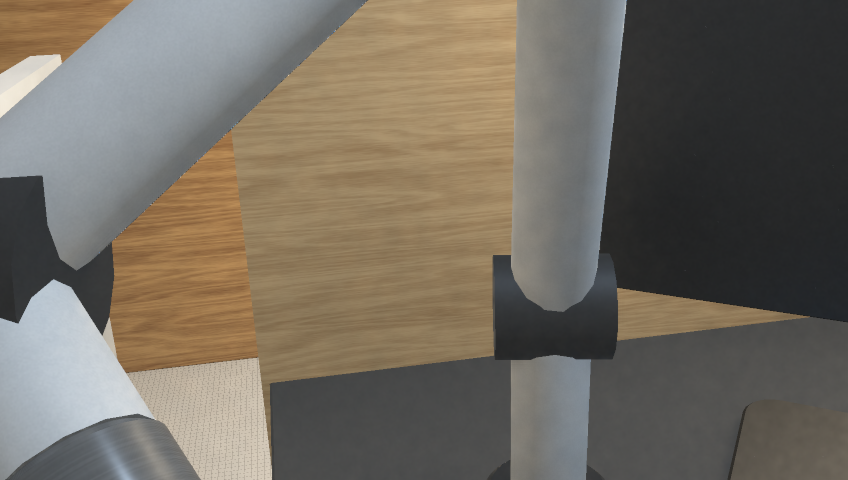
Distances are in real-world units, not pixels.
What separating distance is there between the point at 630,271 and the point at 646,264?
0.47 inches

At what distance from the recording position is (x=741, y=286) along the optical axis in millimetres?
530

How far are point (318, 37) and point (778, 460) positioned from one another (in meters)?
0.463

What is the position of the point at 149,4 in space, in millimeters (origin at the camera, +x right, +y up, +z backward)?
(-76, 65, -234)

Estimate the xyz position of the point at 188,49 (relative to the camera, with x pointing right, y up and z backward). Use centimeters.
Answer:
(-6.4, 5.2, -23.0)

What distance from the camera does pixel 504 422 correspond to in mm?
639

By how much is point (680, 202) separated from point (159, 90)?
37.9 cm

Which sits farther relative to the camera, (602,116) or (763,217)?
(763,217)

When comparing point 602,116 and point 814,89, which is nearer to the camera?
point 602,116

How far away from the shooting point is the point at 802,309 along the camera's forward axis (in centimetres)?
51.8

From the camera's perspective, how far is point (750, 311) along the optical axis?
845 millimetres

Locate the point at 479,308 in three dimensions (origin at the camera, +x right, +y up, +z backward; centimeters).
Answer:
(5.2, -6.4, -78.9)

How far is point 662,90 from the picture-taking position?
1.672 feet

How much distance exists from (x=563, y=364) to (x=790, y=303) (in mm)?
165

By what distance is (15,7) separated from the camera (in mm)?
1774

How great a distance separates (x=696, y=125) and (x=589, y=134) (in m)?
0.166

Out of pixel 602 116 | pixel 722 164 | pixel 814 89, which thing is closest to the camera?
pixel 602 116

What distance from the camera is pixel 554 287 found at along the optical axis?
429mm

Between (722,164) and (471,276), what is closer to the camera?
(722,164)

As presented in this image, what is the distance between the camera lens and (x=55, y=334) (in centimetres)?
21.0

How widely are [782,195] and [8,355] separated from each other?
0.434 m

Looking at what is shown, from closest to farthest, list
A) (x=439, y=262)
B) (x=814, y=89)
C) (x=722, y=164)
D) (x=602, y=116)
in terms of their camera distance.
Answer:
(x=602, y=116)
(x=814, y=89)
(x=722, y=164)
(x=439, y=262)

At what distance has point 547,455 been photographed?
477mm
